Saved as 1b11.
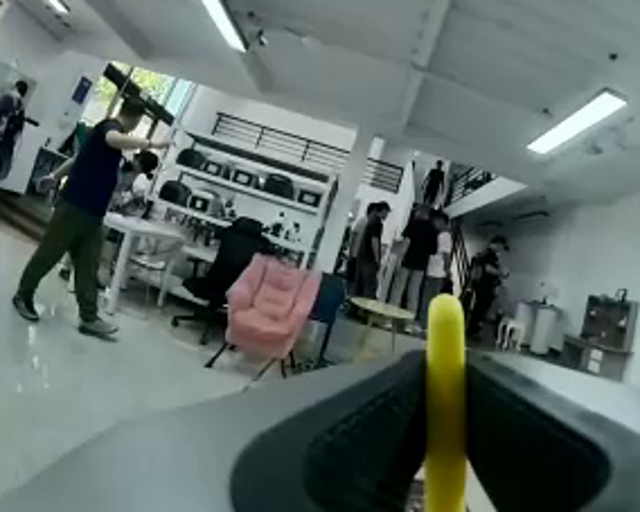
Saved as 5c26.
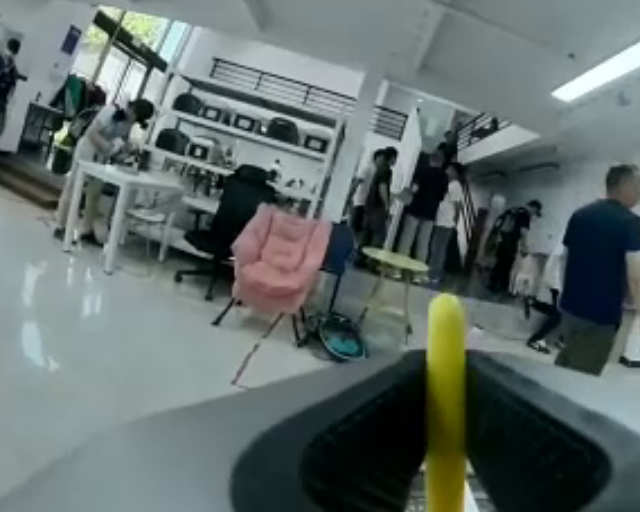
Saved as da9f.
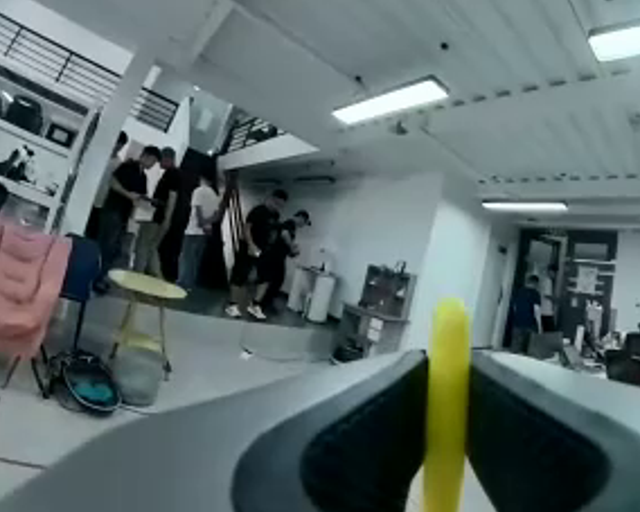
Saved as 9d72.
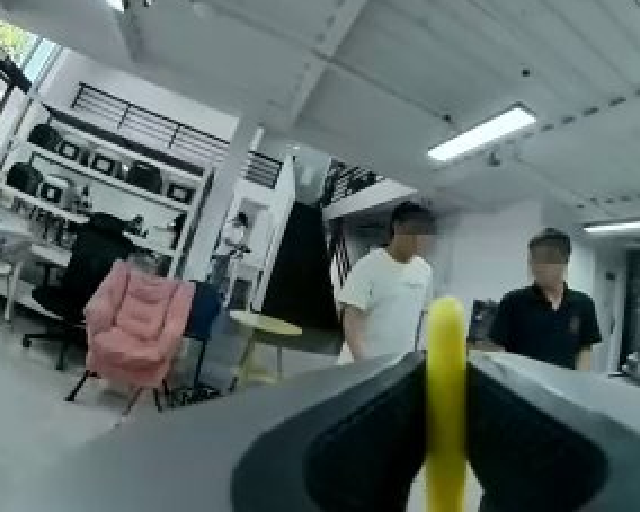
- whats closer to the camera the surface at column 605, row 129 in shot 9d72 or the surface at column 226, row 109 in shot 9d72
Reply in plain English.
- Checking the surface at column 605, row 129 in shot 9d72 against the surface at column 226, row 109 in shot 9d72, the one with less depth is the surface at column 605, row 129 in shot 9d72.
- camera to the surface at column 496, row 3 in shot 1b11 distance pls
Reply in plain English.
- The surface at column 496, row 3 in shot 1b11 is at a depth of 5.1 feet.
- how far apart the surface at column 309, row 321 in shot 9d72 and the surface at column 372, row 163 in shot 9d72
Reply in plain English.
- The direct distance between the surface at column 309, row 321 in shot 9d72 and the surface at column 372, row 163 in shot 9d72 works out to 11.8 feet.
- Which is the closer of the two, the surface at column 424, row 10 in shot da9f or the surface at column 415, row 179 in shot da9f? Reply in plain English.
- Looking at the surface at column 424, row 10 in shot da9f and the surface at column 415, row 179 in shot da9f, what sits nearer the lens is the surface at column 424, row 10 in shot da9f.
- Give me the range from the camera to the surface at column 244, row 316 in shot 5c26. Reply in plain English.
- The surface at column 244, row 316 in shot 5c26 sits 9.5 feet from the camera.
